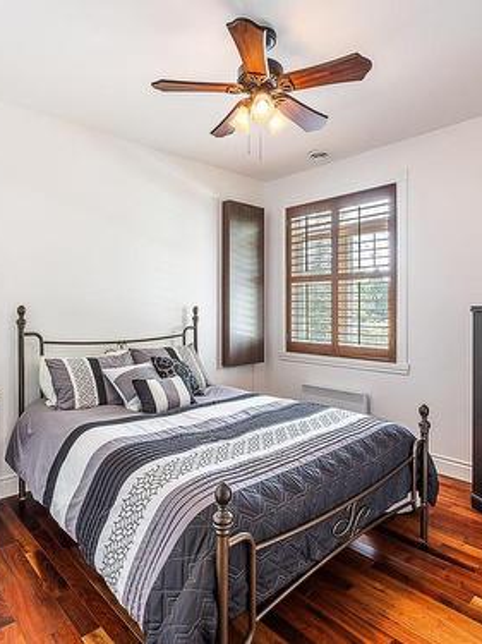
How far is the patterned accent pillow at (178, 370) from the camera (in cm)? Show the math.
Edges: (150, 360), (203, 389)
Real span ≈ 43.9 cm
Span in the image = √((203 - 150)² + (389 - 360)²) = 60 px
Focal length ≈ 430 px
Depth = focal length · real span / span in the image = 430 · 43.9 / 60 = 314.6 cm
